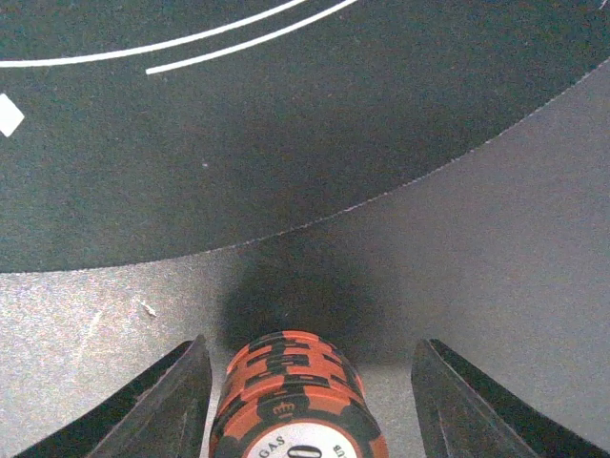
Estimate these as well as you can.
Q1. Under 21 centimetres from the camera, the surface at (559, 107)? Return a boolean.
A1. True

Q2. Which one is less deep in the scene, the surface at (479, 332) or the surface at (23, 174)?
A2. The surface at (23, 174)

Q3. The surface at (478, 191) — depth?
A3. 10.3 centimetres

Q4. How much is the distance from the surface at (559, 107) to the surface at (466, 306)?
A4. 6.1 centimetres

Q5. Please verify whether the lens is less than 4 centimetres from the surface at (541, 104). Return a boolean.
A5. False

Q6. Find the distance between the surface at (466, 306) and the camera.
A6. 11.0 centimetres

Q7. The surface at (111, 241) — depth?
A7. 9.7 centimetres

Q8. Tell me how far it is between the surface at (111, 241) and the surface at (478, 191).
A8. 10.0 centimetres

